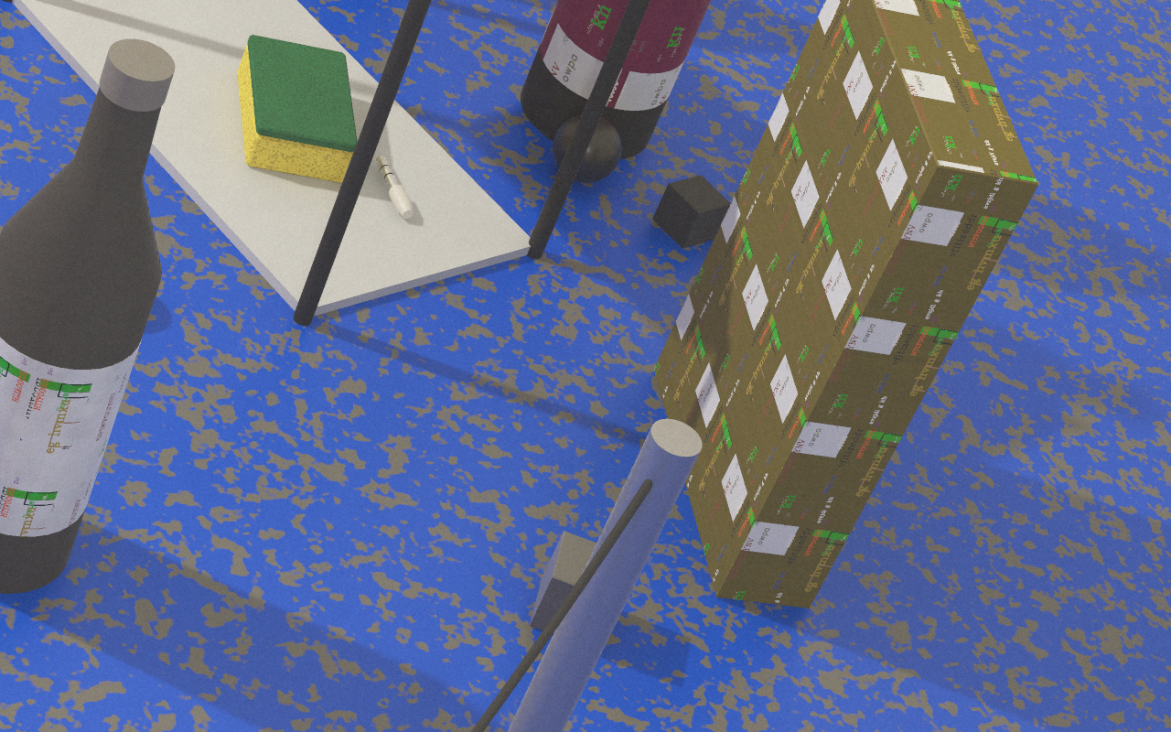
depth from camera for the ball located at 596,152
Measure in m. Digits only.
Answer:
1.94
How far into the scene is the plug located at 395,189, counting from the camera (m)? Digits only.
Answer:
1.87
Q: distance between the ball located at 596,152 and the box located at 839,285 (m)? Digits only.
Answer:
0.35
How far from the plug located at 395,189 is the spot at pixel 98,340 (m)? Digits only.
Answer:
0.45
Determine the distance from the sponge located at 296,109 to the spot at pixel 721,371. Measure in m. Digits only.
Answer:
0.31
